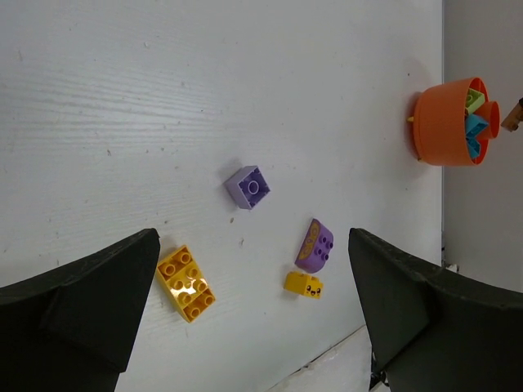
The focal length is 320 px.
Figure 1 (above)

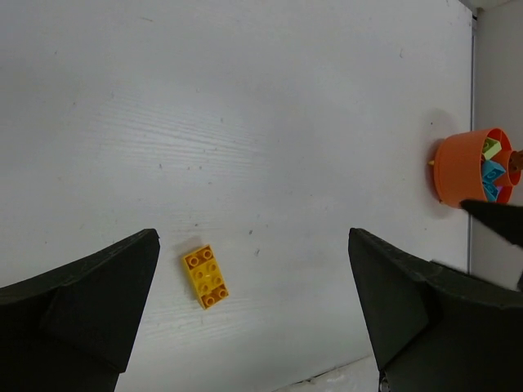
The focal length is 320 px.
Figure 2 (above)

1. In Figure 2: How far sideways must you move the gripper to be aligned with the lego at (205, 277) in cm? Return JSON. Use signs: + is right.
{"right_cm": -5.5}
